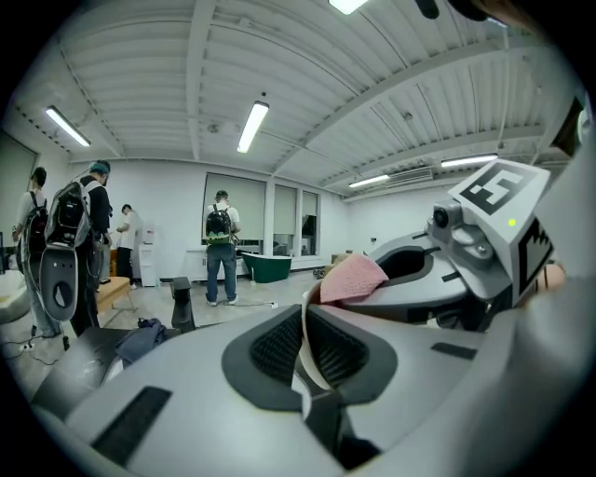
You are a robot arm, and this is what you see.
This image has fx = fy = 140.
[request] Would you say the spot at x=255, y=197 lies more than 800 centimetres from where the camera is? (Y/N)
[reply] N
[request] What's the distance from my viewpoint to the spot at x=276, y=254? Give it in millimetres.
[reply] Around 4045 millimetres
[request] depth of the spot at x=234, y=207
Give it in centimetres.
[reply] Around 331.7 centimetres
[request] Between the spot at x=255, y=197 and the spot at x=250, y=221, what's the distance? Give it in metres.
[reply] Around 0.651 metres
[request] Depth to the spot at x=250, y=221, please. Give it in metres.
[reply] Around 3.577 metres
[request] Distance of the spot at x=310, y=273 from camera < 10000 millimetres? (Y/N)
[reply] Y
